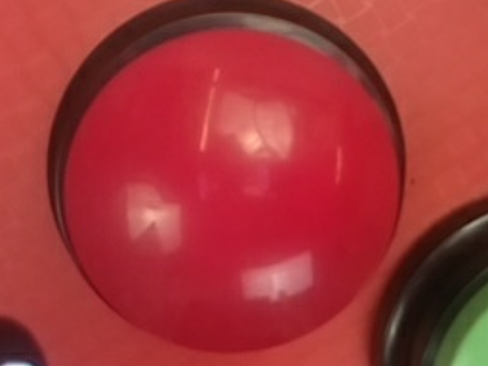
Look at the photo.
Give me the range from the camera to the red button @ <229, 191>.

12.6 cm

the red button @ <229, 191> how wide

6.9 cm

